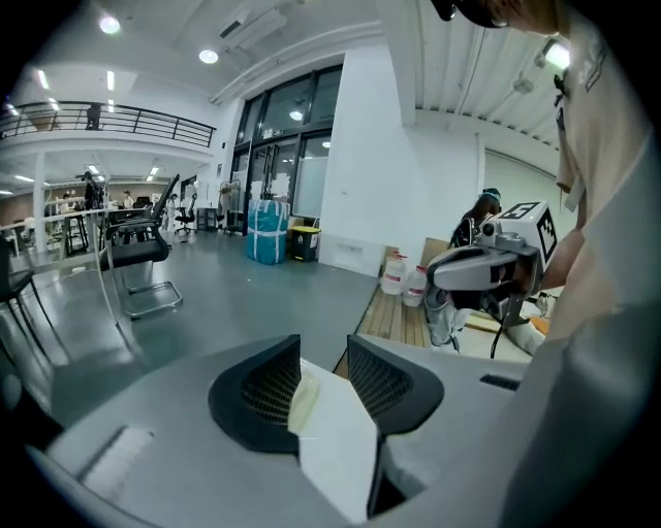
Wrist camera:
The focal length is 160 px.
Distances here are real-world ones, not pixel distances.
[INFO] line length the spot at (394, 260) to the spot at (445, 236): 898 mm
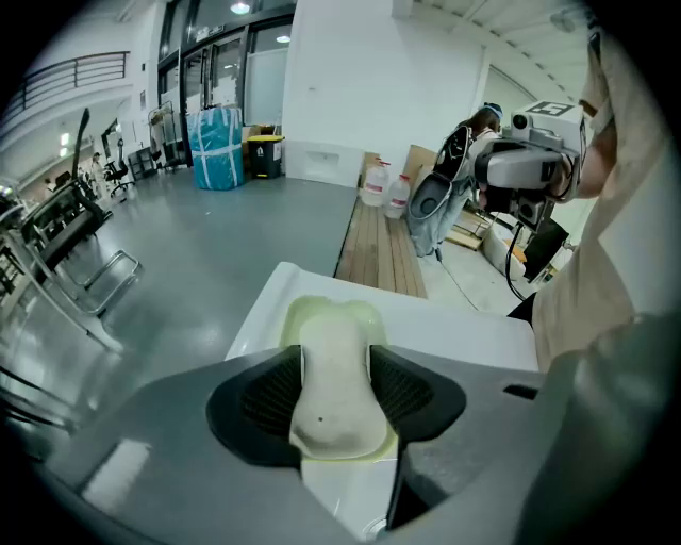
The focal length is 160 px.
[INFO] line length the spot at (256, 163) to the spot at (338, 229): 1558 mm
